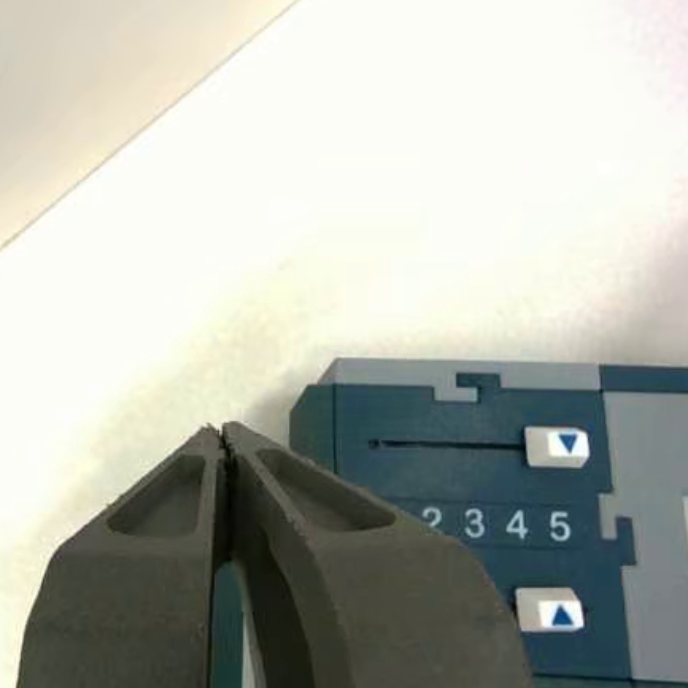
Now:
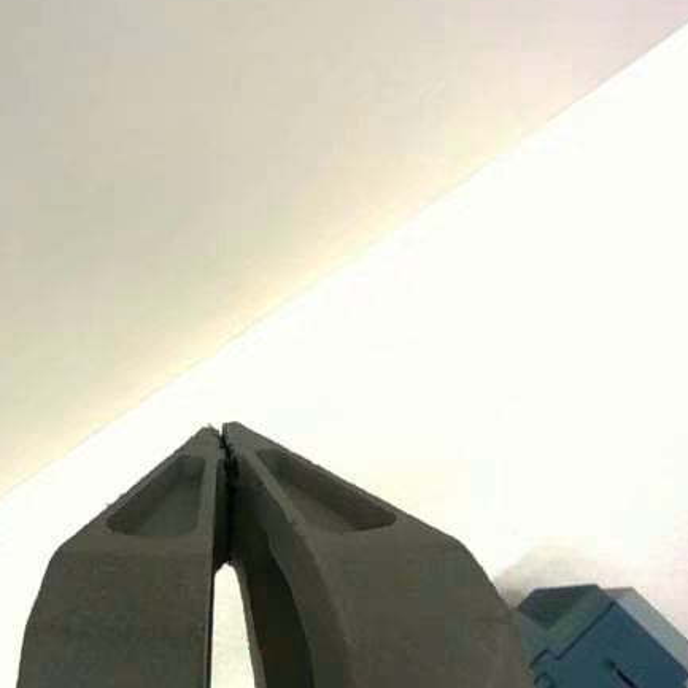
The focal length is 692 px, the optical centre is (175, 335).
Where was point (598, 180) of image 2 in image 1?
[417, 7]
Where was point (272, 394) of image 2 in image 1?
[48, 305]
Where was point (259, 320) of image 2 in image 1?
[26, 217]
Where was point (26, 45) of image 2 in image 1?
out of view
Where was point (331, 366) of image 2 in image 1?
[115, 263]
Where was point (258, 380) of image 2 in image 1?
[30, 290]
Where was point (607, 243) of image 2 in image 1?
[428, 82]
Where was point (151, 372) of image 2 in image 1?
out of view
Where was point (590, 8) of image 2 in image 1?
out of view
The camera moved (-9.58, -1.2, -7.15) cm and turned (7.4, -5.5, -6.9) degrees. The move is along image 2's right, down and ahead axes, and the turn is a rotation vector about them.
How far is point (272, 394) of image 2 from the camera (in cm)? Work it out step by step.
Same point in image 1: (48, 305)
Lens distortion: small
Corrected for the turn = (48, 305) rotated by (-7.4, 5.5, 6.9) degrees = (115, 383)
Shift in x = 115 - 272 = -157 px
Pixels from centre = 115 - 175 = -60 px
Depth = (focal length * move right - pixels from centre * move ahead) / shift = (692 * (-9.58) - (-60) * (-7.15)) / (-157) = (-6629.36 - 429) / (-157) = -7058.36 / (-157) = 45.0 cm
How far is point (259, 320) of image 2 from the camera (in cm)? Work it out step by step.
Same point in image 1: (26, 217)
Lens distortion: small
Corrected for the turn = (26, 217) rotated by (-7.4, 5.5, 6.9) degrees = (105, 296)
Shift in x = 105 - 259 = -154 px
Pixels from centre = 105 - 175 = -70 px
Depth = (focal length * move right - pixels from centre * move ahead) / shift = (692 * (-9.58) - (-70) * (-7.15)) / (-154) = (-6629.36 - 500.5) / (-154) = -7129.86 / (-154) = 46.3 cm
